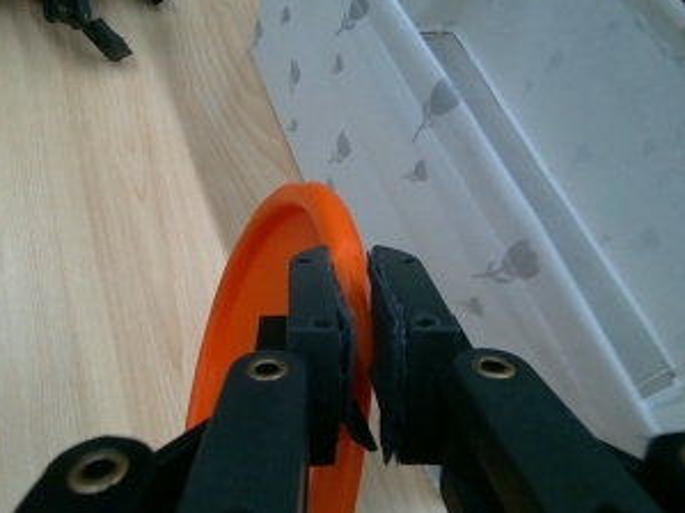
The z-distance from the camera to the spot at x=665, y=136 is 0.43 meters.
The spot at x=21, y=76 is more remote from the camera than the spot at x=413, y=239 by 0.10 meters.
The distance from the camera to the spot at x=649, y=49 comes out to 0.43 meters.
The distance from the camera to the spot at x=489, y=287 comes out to 0.26 meters.
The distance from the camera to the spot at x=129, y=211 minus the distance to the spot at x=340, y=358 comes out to 0.30 meters.
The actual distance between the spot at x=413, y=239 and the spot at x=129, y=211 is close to 0.23 meters.
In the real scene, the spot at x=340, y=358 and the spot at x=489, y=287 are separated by 0.19 meters, point to point.
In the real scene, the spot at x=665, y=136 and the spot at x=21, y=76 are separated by 0.55 meters, point to point.
